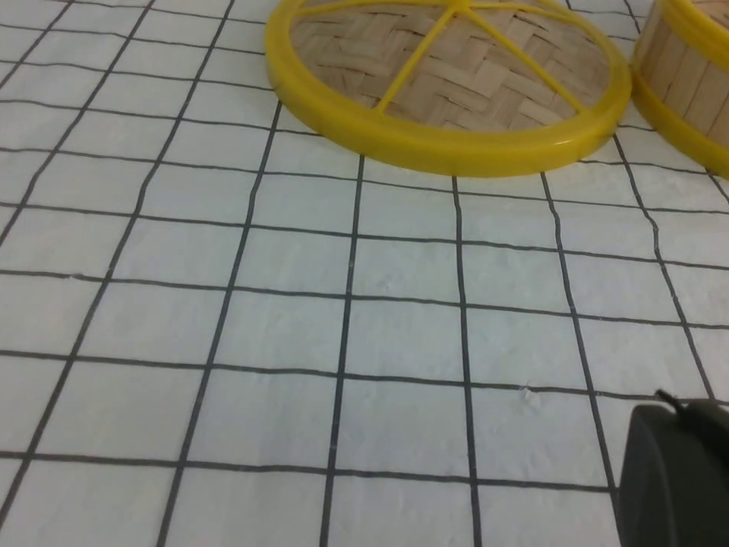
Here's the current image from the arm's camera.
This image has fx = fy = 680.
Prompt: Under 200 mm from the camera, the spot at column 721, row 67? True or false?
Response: False

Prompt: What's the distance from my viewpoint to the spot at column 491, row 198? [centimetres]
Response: 34.0 cm from the camera.

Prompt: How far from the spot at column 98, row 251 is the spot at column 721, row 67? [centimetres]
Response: Somewhere around 31.7 cm.

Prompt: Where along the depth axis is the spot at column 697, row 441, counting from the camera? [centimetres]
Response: Its depth is about 9.8 cm.

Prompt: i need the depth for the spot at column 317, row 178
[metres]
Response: Somewhere near 0.340 m.

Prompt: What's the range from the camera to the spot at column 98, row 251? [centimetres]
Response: Close to 29.3 cm.

